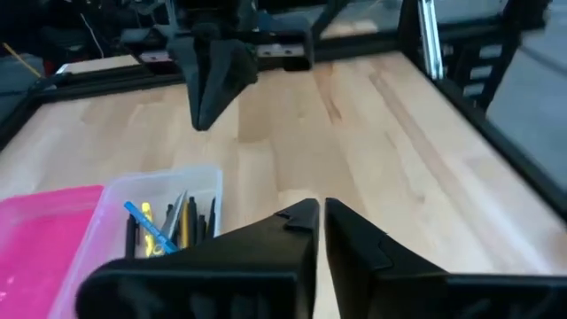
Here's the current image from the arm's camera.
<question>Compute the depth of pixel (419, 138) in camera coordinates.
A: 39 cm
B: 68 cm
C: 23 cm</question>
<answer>A</answer>
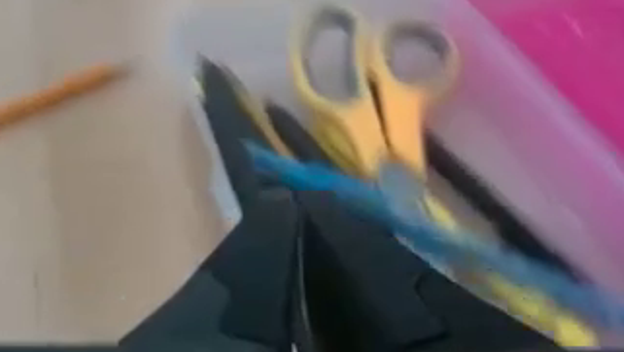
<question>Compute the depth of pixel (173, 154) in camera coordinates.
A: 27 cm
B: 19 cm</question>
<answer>A</answer>
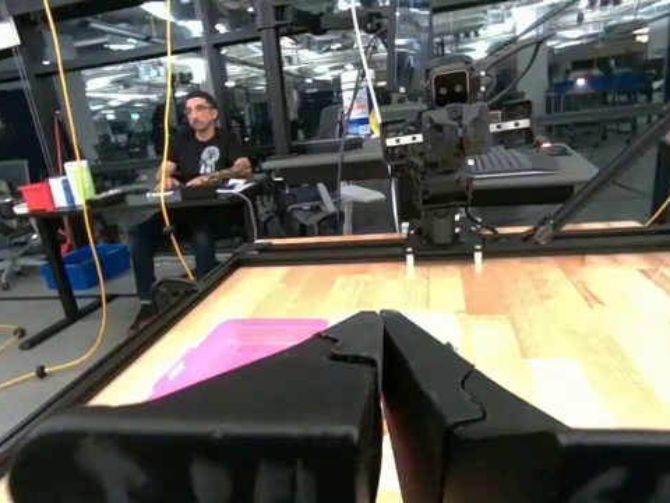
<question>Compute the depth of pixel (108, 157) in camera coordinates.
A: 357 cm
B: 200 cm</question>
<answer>A</answer>
